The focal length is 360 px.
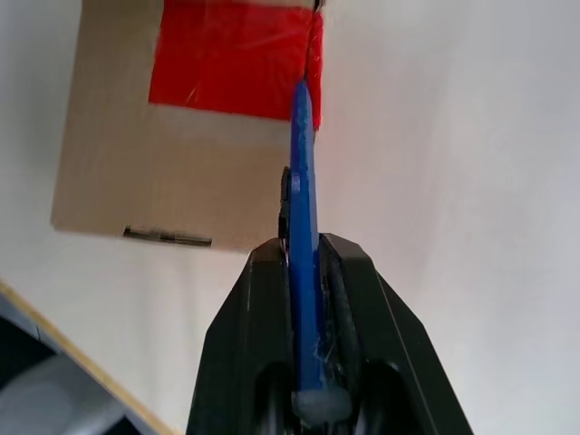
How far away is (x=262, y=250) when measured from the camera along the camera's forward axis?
0.081 meters

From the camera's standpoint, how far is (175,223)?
13.7cm

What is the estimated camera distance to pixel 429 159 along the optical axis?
0.665 ft

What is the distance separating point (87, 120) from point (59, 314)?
13.6 cm

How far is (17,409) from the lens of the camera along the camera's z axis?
1.004 feet

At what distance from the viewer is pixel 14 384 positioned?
1.047 feet

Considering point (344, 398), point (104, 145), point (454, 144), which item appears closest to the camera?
point (344, 398)

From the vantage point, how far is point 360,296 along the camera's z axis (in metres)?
0.065

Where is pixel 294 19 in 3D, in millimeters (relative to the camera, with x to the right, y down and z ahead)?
(4, -79, 141)

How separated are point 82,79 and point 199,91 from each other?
45 mm

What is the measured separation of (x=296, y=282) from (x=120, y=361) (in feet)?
0.623

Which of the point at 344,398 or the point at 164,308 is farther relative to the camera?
the point at 164,308

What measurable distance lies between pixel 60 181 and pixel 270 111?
86 mm

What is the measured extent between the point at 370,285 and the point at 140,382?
0.199 meters

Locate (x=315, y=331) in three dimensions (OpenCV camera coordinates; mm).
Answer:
(5, 21, 64)

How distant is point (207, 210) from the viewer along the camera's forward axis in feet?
0.451

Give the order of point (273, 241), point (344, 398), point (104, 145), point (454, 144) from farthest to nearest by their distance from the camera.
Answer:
point (454, 144)
point (104, 145)
point (273, 241)
point (344, 398)

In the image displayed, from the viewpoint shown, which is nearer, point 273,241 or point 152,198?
point 273,241

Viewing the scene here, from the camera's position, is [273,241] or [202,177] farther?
[202,177]

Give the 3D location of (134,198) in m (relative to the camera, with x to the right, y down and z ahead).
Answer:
(-0.058, -0.007, 0.137)

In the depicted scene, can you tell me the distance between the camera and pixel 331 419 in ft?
0.195

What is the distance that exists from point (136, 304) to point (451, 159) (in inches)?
7.95

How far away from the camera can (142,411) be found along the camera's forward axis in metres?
0.213
